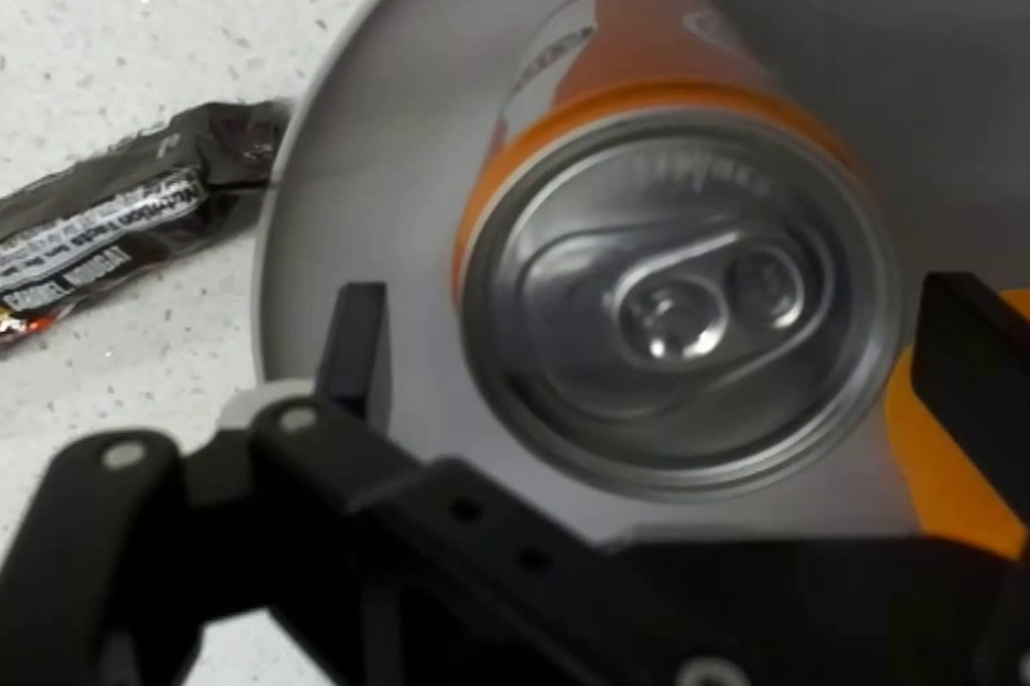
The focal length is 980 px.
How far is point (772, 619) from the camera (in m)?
0.084
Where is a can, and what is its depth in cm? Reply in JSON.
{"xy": [678, 295], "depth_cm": 12.1}
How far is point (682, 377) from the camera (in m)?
0.126
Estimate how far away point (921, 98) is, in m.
0.211
